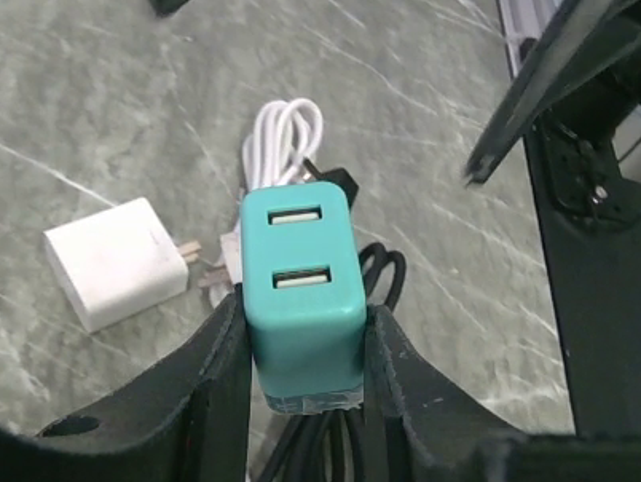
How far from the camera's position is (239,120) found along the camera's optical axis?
1.440ft

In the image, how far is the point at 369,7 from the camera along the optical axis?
1.814 ft

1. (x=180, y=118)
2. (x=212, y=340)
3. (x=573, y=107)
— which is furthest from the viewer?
(x=573, y=107)

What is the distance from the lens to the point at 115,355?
1.076 ft

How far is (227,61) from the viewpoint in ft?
1.531

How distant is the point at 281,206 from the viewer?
0.146 metres

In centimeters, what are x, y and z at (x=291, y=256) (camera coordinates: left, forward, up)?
(0.6, 13.6, -0.3)

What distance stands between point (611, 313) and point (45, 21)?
0.447 metres

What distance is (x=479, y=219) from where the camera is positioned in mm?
451

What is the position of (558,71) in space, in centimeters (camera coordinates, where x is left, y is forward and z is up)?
(-4.6, 11.8, 3.3)

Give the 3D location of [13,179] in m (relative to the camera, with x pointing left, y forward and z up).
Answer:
(0.179, 0.367, 0.036)

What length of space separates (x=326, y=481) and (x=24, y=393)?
15.4cm

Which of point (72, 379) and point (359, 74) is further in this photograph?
point (359, 74)

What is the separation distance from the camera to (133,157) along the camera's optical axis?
15.65 inches

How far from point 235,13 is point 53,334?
295 mm

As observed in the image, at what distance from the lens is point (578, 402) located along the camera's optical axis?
15.21 inches

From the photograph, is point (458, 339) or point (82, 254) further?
point (458, 339)

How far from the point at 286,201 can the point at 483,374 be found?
27.6 centimetres

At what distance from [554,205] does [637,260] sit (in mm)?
75

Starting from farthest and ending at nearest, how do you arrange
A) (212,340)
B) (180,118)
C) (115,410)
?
(180,118) > (212,340) > (115,410)

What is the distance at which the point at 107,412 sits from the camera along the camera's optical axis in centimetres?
8.2

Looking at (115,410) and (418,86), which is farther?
(418,86)

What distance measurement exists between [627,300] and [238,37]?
351 mm
